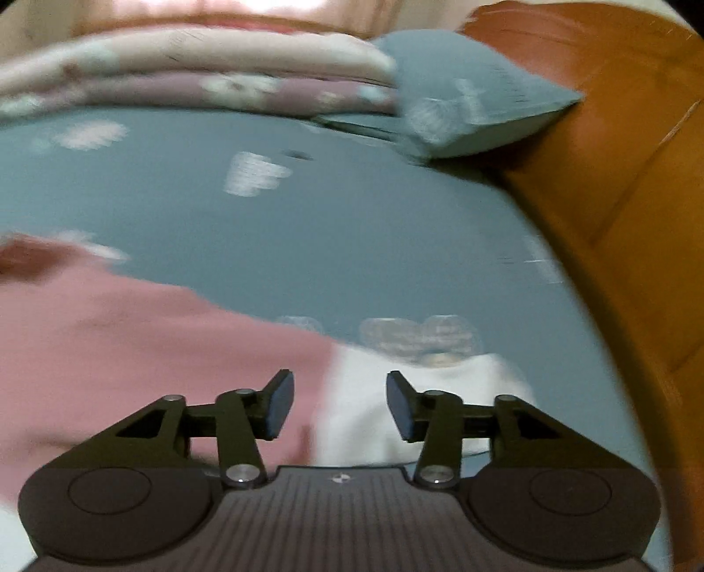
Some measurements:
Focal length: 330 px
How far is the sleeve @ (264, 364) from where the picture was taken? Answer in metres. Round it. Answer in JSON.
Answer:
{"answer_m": 0.20}
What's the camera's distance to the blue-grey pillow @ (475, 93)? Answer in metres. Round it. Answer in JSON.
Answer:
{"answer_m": 0.49}
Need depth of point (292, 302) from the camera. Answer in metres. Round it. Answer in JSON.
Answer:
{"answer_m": 0.25}
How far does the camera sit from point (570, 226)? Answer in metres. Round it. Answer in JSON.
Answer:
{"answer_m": 0.45}
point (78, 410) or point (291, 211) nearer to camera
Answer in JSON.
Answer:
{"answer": "point (78, 410)"}
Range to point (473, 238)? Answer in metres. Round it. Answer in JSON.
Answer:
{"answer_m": 0.40}
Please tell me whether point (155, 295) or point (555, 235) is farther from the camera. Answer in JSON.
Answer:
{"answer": "point (555, 235)"}
